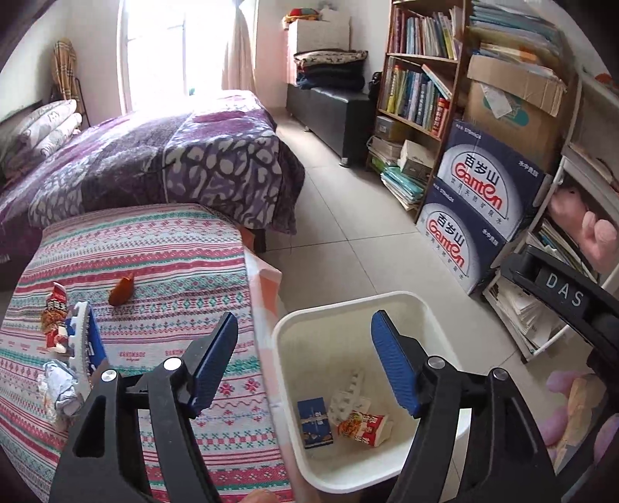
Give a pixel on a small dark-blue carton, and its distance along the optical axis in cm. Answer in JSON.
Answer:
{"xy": [315, 423], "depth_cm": 37.8}

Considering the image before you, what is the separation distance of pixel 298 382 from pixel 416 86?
3.677ft

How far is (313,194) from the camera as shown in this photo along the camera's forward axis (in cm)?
100.6

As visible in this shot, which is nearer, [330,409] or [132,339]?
[132,339]

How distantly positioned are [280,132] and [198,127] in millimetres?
1261

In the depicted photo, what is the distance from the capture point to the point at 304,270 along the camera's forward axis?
0.698m

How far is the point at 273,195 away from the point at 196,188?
18.1cm

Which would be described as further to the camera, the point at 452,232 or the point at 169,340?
the point at 452,232

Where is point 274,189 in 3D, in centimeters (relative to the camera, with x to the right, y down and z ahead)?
(-7.0, -15.7, 53.7)

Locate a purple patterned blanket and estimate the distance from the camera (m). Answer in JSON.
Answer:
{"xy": [155, 166], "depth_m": 0.445}

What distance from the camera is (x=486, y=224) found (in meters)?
0.546

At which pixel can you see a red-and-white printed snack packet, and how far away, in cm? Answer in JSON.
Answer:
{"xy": [364, 426], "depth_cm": 34.1}

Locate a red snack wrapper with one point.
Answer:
(54, 313)

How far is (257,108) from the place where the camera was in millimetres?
777

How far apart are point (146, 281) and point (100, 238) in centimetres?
19.1

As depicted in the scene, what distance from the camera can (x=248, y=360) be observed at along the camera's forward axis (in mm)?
237

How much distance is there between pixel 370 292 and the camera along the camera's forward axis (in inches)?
25.70

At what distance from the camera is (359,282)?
0.675 m

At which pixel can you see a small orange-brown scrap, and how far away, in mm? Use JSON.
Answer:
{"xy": [122, 290], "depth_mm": 263}

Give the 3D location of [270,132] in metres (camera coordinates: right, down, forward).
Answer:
(-0.090, -0.324, 0.558)

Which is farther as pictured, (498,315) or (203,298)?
(498,315)

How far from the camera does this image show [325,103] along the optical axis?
119.7 centimetres

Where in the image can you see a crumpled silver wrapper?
(60, 385)
